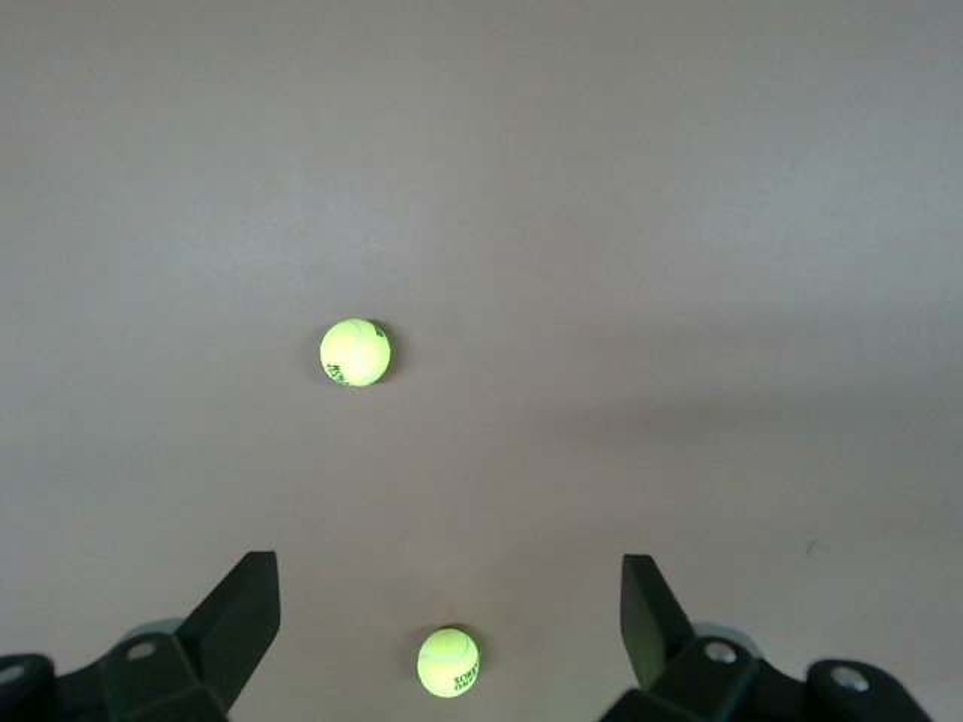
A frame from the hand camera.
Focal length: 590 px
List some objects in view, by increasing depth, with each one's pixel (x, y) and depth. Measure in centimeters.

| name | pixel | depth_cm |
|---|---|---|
| yellow tennis ball | [355, 352] | 56.3 |
| yellow tennis ball | [449, 659] | 62.1 |

